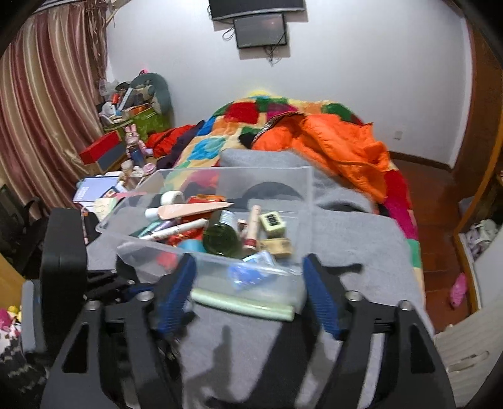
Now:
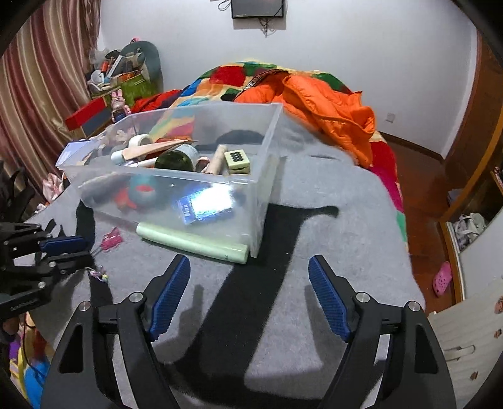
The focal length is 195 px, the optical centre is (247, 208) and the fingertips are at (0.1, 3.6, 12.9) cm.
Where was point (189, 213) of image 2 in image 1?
[239, 281]
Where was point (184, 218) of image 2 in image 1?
[234, 284]
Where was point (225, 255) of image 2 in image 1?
[274, 315]
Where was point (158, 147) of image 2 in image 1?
[195, 210]
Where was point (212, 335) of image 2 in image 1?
[269, 380]
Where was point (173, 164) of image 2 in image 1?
[220, 236]
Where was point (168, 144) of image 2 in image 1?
[206, 209]
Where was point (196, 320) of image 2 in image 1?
[255, 368]
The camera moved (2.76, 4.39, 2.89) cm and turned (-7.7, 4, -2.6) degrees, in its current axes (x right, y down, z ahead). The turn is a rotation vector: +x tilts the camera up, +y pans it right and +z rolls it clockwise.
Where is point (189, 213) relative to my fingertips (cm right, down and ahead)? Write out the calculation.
Same point in image 1: (239, 281)
Lens distortion: too large to triangulate
Depth by eye ≈ 13.6 cm
Right of the camera ≈ -4.2 cm
Down from the camera ≈ 0.3 cm
From the fingertips = (right, down, depth) − fingertips = (-4.2, 0.3, 13.6) − (0.1, 3.6, 12.9) = (-4.3, -3.3, 0.7) cm
Between the fingers? no
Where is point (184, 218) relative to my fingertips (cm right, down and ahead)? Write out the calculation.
Same point in image 1: (234, 284)
Lens distortion: too large to triangulate
Depth by eye ≈ 14.1 cm
Right of the camera ≈ -4.8 cm
Down from the camera ≈ 0.7 cm
From the fingertips = (right, down, depth) − fingertips = (-4.8, 0.7, 14.1) − (0.1, 3.6, 12.9) = (-4.9, -2.9, 1.2) cm
Between the fingers? no
